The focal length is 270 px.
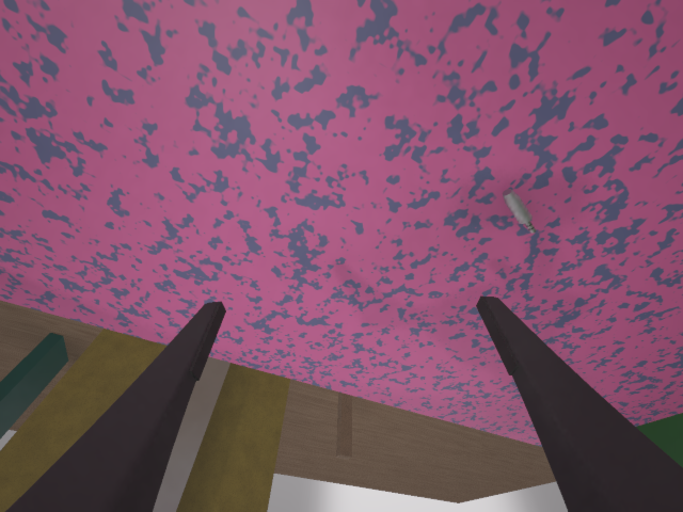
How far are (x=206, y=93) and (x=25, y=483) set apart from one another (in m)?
1.359

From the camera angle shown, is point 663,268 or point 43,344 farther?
point 43,344

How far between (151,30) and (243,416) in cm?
141.0

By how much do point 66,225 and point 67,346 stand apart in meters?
2.369

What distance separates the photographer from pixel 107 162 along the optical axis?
0.164 meters

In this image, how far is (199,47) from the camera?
12.8cm

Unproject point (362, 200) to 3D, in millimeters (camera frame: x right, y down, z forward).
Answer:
(14, -36, 176)

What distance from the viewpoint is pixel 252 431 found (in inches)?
46.82

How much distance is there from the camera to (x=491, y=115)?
14.3cm

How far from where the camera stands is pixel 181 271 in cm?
22.0

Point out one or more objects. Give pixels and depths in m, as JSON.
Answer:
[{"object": "plug", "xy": [518, 209], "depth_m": 0.168}]

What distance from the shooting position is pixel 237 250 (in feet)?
0.671

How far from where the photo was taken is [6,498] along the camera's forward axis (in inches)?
30.95

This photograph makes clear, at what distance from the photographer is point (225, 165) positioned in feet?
0.537

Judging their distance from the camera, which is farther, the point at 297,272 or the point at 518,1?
the point at 297,272

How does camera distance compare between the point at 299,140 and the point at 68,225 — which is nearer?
the point at 299,140

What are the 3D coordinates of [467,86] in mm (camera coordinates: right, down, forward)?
(63, -84, 135)

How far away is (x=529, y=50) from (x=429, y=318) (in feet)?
0.646
